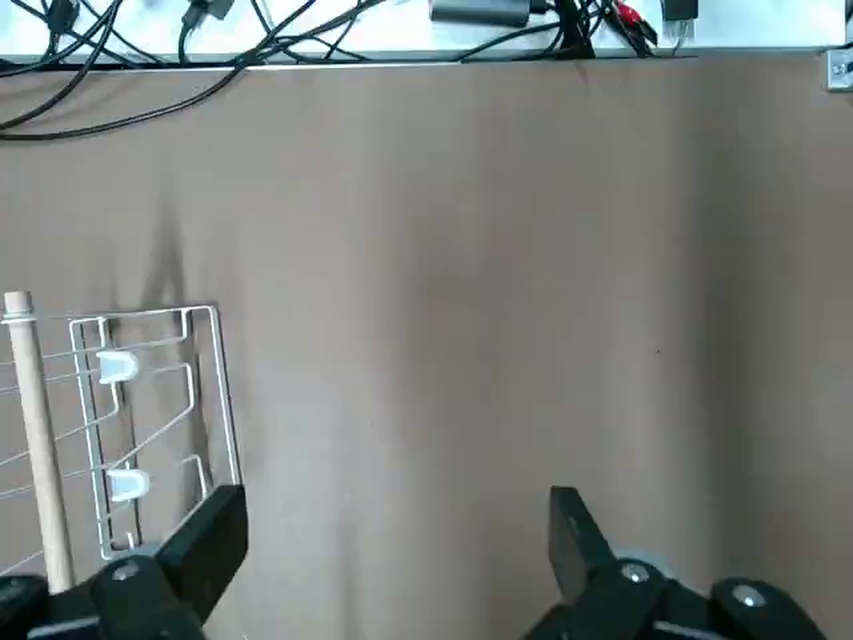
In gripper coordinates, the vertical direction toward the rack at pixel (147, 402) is down.
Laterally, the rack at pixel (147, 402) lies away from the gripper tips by 26.9 centimeters left.
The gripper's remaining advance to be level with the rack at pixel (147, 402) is 32.9 centimeters.
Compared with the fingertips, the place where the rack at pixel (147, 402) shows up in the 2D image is higher.
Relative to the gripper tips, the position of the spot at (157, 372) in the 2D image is higher.
